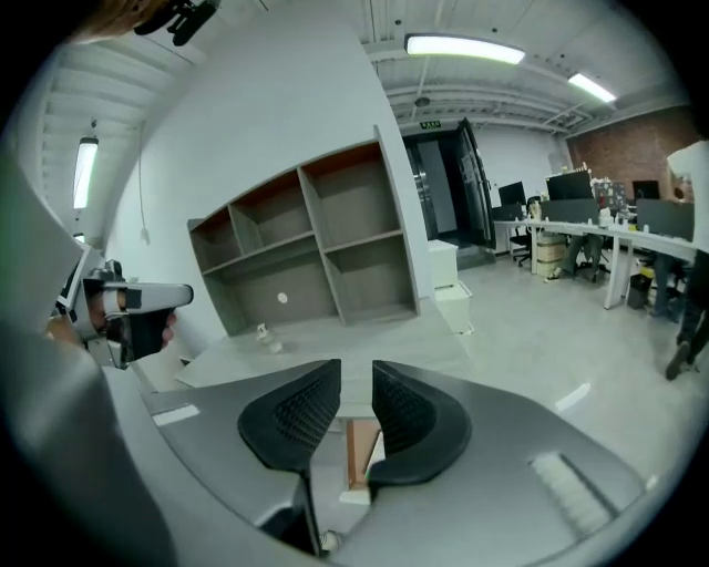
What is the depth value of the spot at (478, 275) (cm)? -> 236.5 cm
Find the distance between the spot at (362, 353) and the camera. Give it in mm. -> 415 mm
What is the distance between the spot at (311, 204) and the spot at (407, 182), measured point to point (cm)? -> 33.3 cm
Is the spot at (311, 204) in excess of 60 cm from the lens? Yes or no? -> no
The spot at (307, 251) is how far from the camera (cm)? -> 63.4 cm
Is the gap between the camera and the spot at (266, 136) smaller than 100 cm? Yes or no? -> yes
